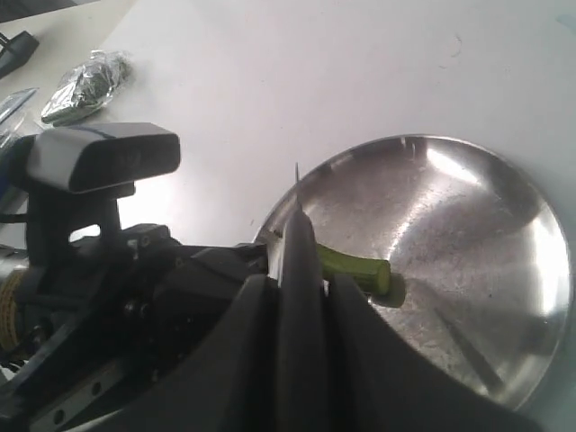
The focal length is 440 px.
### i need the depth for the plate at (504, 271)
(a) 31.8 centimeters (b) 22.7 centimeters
(a) 31.8 centimeters

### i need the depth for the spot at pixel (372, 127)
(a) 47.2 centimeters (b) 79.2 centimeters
(a) 47.2 centimeters

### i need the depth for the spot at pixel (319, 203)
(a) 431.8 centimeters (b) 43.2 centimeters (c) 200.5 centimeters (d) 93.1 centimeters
(b) 43.2 centimeters

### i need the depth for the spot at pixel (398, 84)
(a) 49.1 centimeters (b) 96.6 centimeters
(a) 49.1 centimeters

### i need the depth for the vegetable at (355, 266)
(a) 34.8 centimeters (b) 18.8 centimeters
(a) 34.8 centimeters

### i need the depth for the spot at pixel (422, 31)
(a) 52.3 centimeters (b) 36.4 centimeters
(a) 52.3 centimeters

